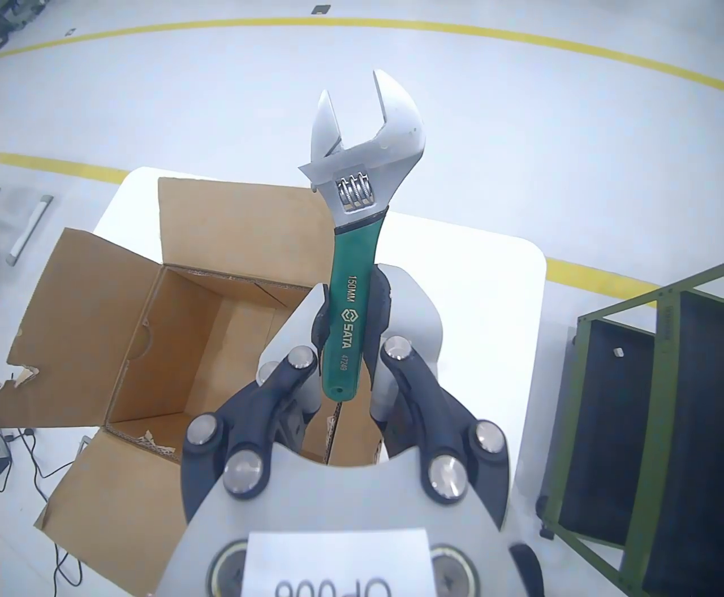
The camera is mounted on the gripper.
Which is closer: the wrench at pixel <360, 243>, the point at <586, 194>?
The wrench at pixel <360, 243>

Which is closer: the box at pixel <136, 338>, the point at <434, 292>?
The box at pixel <136, 338>

Which is closer: the point at <638, 193>, the point at <414, 238>?
The point at <414, 238>

Which is closer: the point at <512, 57>, the point at <401, 338>?
The point at <401, 338>

